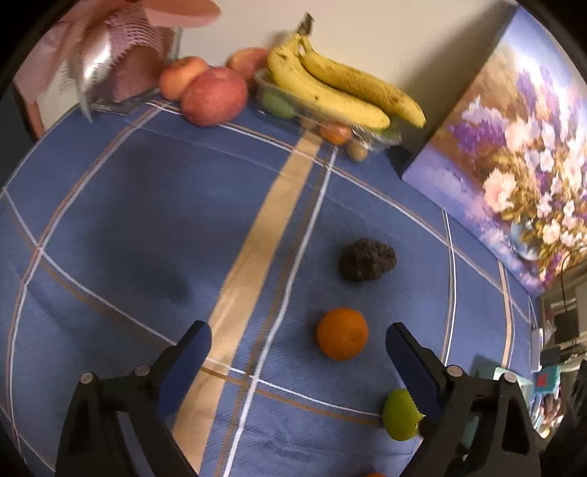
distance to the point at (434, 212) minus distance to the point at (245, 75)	7.7 centimeters
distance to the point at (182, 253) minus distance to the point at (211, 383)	2.6 centimeters
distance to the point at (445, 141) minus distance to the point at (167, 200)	5.1 centimeters
